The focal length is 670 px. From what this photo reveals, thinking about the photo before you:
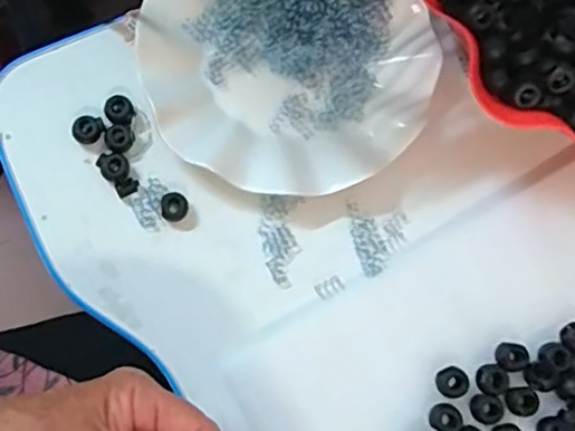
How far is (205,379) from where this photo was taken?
391mm

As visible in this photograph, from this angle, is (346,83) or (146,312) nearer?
(146,312)

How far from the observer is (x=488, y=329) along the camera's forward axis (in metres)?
0.423

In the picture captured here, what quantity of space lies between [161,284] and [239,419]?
9.1 centimetres

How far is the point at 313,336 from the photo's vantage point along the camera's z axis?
0.408 m

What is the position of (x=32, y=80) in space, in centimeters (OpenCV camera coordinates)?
(-16.1, -8.6, 40.3)

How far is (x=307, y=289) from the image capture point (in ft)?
1.362

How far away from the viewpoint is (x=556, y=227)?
0.449 metres

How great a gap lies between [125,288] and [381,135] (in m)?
0.182

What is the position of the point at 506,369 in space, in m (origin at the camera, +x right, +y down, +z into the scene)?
(0.124, 0.089, 0.416)

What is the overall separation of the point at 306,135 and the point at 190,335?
0.144 meters

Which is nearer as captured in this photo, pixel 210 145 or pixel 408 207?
pixel 210 145

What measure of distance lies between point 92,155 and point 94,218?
0.039 m

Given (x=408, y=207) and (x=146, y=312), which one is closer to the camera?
(x=146, y=312)

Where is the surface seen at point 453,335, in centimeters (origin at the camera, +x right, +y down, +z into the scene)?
(9.7, 7.1, 42.1)

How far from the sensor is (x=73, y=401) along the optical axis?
0.296 m

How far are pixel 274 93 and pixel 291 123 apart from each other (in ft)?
0.074

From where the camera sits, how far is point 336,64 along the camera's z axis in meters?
0.436

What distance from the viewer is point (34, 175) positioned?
1.287 ft

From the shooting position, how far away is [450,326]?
16.63 inches

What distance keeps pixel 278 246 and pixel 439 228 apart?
0.103 m
